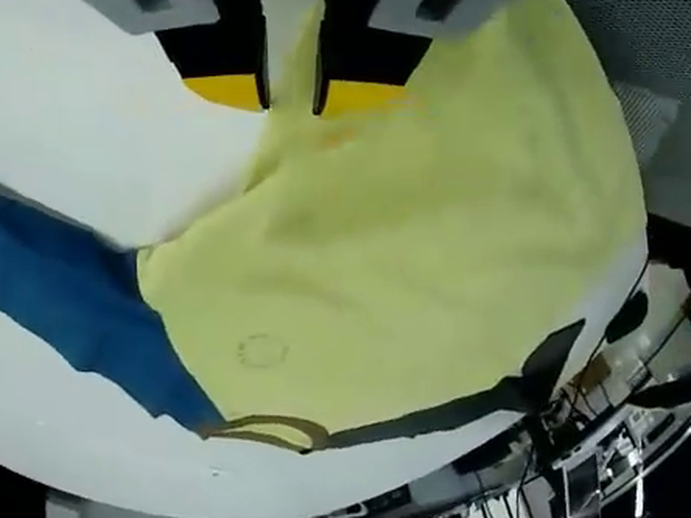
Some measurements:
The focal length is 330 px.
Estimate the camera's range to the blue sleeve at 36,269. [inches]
Approx. 4.7 in.
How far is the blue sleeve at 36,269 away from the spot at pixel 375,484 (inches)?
Approx. 26.9 in.
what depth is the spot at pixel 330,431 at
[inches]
Approx. 12.1 in.
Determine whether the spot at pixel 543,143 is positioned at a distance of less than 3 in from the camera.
No.
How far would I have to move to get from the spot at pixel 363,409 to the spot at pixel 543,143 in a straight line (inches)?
Approx. 10.4 in.
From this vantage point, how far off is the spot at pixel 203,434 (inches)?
Approx. 10.1 in.
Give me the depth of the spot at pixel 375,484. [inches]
Approx. 22.1 in.
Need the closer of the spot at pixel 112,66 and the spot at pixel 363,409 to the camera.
The spot at pixel 112,66.
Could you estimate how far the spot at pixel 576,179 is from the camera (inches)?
Approx. 7.0 in.
